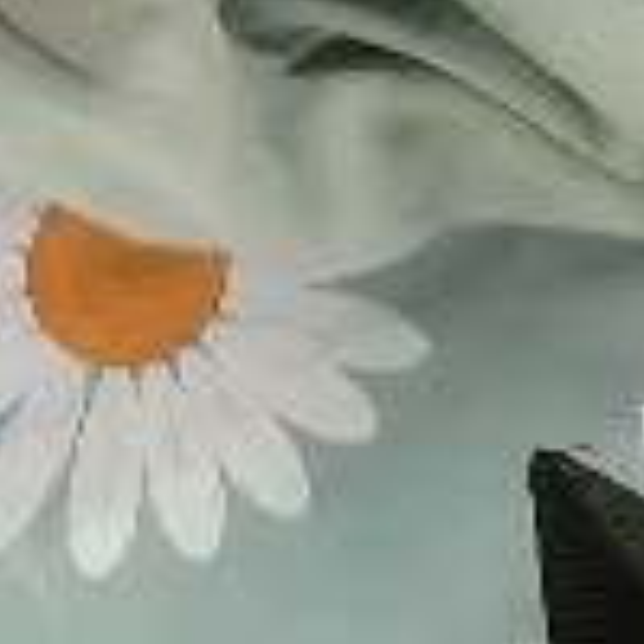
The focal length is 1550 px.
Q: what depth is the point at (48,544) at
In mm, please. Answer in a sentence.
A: The distance from the camera to the point at (48,544) is 299 mm.
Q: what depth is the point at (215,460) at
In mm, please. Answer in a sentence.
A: Relative to the camera, the point at (215,460) sits at a depth of 303 mm.
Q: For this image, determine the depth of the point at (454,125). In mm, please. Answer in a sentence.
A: The point at (454,125) appears at a camera distance of 287 mm.
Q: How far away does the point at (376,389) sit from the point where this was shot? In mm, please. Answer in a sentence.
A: The image puts the point at (376,389) at a depth of 308 mm.
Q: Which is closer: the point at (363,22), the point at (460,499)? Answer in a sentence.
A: Out of the point at (363,22) and the point at (460,499), closest to the camera is the point at (363,22).
